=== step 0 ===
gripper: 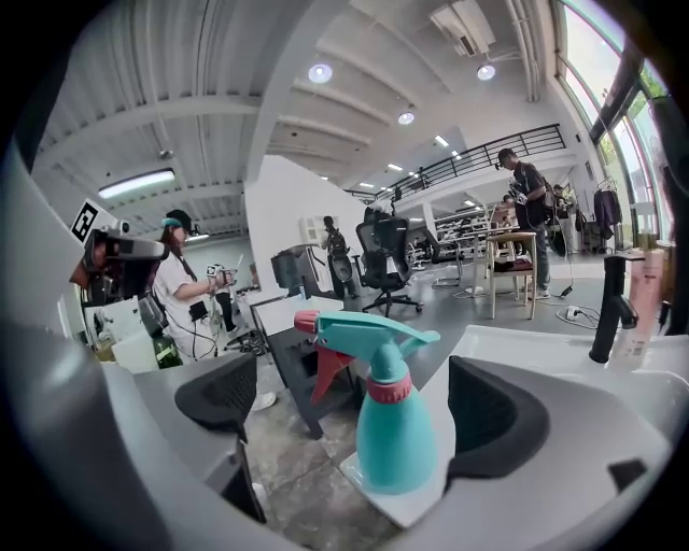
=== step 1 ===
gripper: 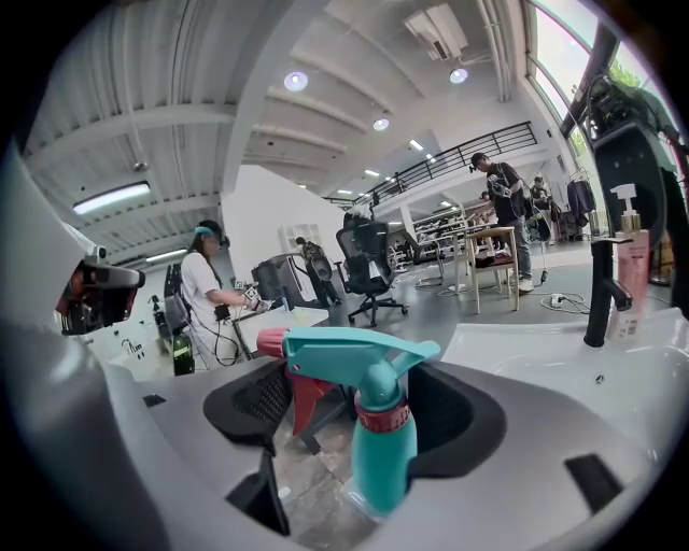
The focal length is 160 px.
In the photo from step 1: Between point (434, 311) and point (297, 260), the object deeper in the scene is point (297, 260).
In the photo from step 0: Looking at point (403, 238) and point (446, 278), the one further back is point (446, 278).
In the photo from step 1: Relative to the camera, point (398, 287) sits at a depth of 3.07 m.
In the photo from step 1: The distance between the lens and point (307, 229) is 3.87 m.
